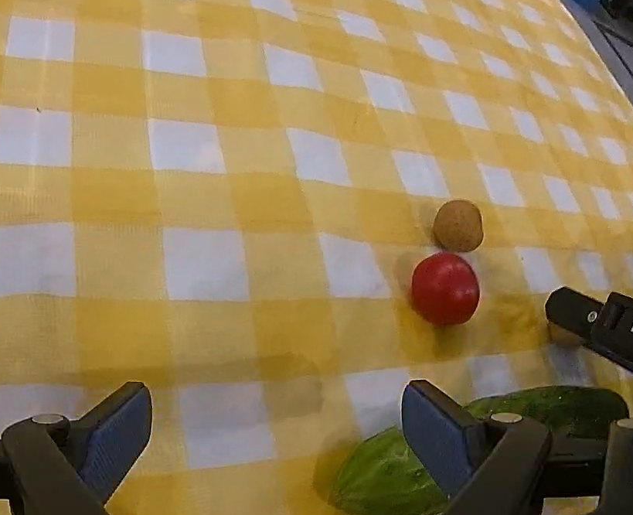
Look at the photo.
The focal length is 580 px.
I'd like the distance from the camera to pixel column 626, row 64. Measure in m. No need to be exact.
2.04 m
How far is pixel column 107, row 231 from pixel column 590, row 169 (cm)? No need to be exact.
35 cm
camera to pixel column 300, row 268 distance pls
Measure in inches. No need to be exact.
9 in
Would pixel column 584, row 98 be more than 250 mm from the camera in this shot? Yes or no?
yes
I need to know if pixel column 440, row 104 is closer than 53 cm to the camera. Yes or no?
yes
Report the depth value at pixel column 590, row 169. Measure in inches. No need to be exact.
16 in
